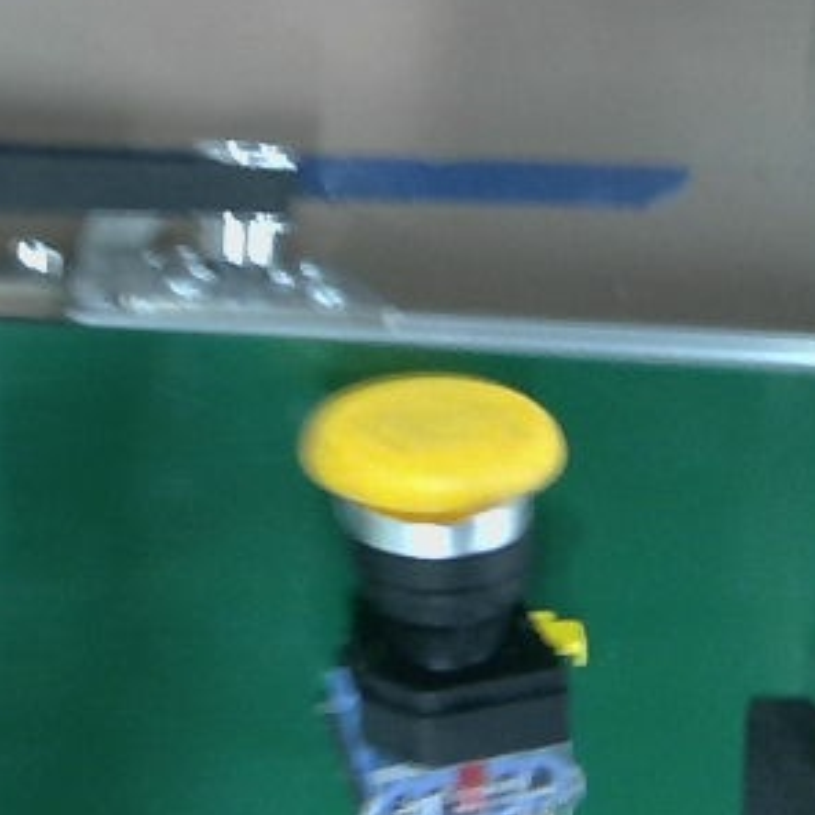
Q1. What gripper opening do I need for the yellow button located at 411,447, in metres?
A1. 0.024

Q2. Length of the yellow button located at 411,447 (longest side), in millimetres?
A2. 45

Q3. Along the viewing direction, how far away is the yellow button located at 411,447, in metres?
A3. 0.209

